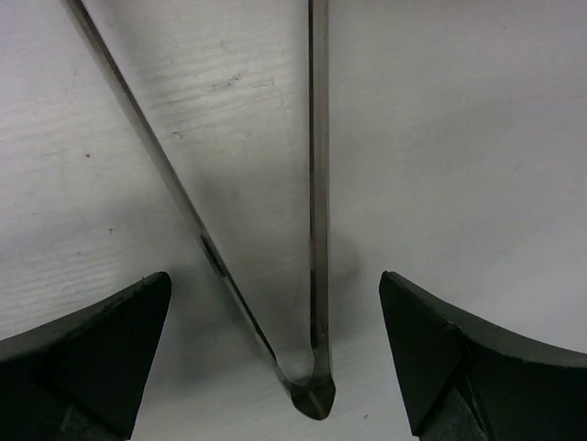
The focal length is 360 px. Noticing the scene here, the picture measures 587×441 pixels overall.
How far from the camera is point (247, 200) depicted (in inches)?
6.05

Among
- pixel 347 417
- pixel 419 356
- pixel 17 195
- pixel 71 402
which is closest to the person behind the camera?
pixel 71 402

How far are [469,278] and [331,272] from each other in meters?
0.076

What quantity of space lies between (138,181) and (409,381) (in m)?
0.126

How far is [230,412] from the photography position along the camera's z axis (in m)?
0.169

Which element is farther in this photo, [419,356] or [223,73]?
[223,73]

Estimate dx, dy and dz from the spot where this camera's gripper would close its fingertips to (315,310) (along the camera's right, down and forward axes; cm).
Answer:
(1.6, 1.7, 2.1)

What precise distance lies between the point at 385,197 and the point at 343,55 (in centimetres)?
6.5

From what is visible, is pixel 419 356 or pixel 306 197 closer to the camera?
pixel 419 356

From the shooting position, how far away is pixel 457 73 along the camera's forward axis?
16.5 cm

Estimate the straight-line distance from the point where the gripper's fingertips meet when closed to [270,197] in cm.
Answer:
3.7

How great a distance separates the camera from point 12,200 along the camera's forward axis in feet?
0.439

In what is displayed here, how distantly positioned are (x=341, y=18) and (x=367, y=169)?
0.211 feet

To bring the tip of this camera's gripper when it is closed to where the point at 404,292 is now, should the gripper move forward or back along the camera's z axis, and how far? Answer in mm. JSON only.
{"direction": "back", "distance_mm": 22}

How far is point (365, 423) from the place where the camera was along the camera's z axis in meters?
0.187

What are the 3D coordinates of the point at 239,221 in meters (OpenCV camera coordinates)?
(-0.026, -0.001, 0.154)

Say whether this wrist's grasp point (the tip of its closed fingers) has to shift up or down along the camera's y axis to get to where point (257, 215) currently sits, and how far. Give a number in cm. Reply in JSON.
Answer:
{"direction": "up", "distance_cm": 2.8}

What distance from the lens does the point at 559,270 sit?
19.9cm

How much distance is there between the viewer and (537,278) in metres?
0.197

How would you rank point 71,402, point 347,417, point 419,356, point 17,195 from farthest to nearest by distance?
point 347,417 → point 17,195 → point 419,356 → point 71,402

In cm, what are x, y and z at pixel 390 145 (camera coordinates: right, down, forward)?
(4.2, -3.6, 16.4)

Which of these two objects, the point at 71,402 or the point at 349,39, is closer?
the point at 71,402

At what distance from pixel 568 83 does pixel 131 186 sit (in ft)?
0.704

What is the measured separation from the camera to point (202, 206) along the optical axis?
0.150m

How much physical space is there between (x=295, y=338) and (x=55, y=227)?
112mm

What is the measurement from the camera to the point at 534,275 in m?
0.196

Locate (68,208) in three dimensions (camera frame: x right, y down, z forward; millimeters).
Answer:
(-90, -6, 139)
